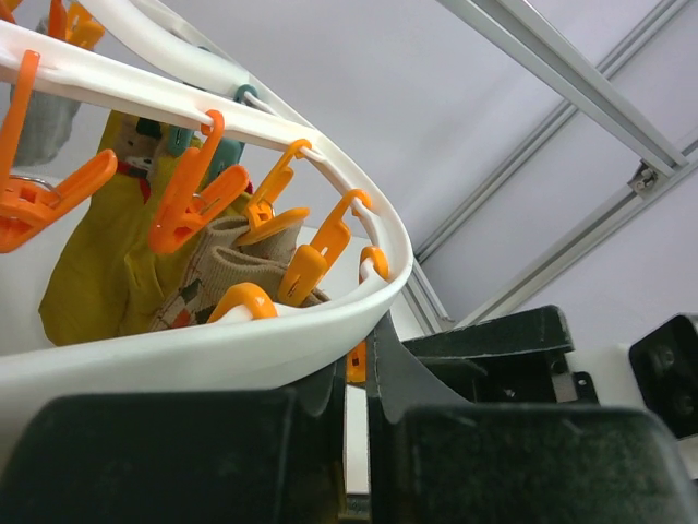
### how much further does the gripper need to advance to be level with the orange clip at (185,212)
Answer in millimetres. No need to be exact. Digits only.
54

### is the orange clip at (185,212) on the gripper's right side
Write 1 for yes and 0 for no.
0

